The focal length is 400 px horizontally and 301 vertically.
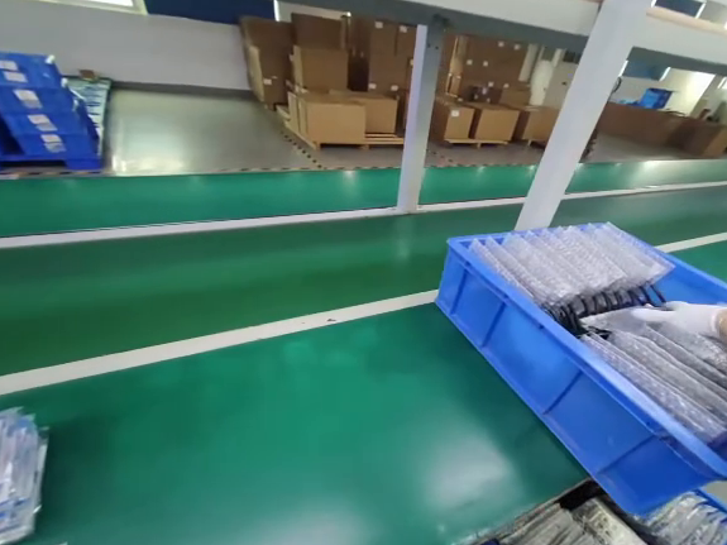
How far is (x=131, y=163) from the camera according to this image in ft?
11.00

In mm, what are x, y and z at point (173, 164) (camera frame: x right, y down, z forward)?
(-1223, -954, 3015)

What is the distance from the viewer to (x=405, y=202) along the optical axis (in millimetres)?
1050

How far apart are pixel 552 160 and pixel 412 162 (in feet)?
1.40

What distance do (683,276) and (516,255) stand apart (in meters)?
0.28

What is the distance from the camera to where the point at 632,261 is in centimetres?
56.9

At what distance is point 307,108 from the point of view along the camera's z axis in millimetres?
3603

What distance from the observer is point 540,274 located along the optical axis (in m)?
0.51

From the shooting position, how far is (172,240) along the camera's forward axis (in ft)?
3.04

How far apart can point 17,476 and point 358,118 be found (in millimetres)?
3748

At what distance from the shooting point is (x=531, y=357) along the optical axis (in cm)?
47.3

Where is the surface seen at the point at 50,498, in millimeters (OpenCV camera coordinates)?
(-338, 335, 507)

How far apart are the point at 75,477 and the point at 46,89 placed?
302.4cm

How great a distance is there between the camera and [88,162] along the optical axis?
311.0 cm

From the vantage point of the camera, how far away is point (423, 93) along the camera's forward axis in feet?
2.80

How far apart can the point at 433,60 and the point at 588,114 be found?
0.42 m

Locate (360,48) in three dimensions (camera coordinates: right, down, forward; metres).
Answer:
(0.019, -3.287, 4.652)

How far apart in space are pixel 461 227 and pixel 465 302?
0.64m
